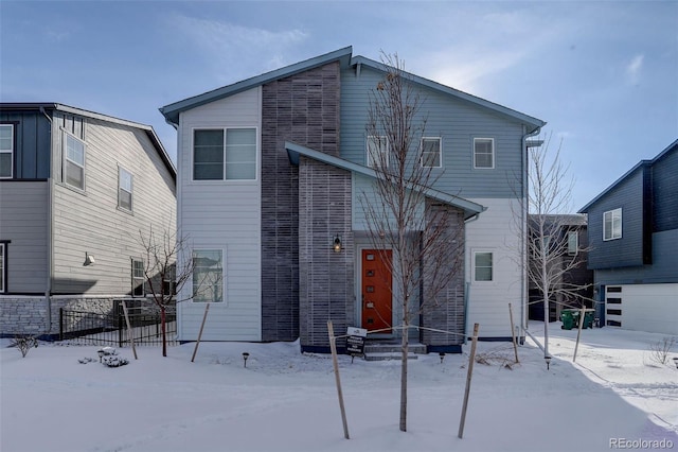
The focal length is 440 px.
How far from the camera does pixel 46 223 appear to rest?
37.5 feet

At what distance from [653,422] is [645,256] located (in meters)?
13.8

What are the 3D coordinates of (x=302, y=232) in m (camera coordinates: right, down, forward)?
(-0.82, 0.16, 9.91)

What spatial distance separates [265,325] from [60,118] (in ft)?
25.8

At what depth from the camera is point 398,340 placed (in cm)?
1037

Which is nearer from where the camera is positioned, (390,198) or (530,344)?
(390,198)

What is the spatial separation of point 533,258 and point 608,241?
1034 centimetres

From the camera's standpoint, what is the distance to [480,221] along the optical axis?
39.9 ft

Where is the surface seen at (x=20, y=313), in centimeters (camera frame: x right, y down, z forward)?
(-819, 225, 1130)

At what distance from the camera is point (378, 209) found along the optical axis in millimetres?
9602

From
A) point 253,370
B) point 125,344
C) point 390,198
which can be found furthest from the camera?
point 125,344

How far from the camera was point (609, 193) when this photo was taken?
64.7ft

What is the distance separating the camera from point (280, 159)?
11.3 m

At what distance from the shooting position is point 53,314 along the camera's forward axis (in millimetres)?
11453

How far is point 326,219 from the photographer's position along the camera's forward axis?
9906 mm

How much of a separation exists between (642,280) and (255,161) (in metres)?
15.8

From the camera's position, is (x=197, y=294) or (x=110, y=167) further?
(x=110, y=167)

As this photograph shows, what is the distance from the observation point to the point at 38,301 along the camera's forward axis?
1132cm

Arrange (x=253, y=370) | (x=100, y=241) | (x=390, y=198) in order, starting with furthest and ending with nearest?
(x=100, y=241) → (x=253, y=370) → (x=390, y=198)

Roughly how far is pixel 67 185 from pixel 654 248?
66.4ft

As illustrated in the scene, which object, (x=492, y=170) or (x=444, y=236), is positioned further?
(x=492, y=170)

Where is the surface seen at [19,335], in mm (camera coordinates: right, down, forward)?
(-8012, 2750, 11016)

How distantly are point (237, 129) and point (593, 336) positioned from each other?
1302 centimetres
